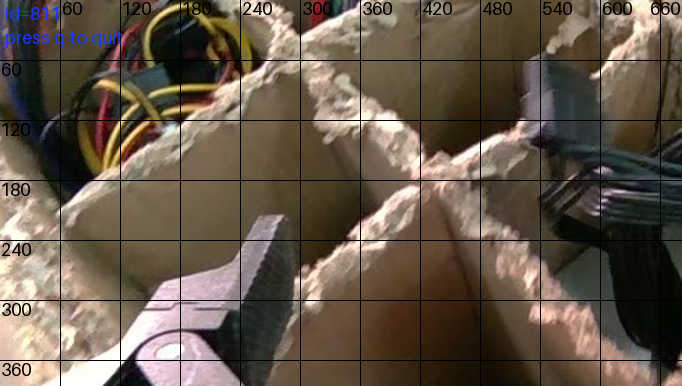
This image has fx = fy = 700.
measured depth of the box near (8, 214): 22 cm
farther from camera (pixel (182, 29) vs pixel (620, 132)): pixel (182, 29)
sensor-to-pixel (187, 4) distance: 28 cm
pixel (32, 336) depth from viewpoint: 19 cm
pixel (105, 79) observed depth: 25 cm
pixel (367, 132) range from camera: 22 cm
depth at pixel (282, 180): 27 cm
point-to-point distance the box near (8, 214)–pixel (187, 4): 10 cm
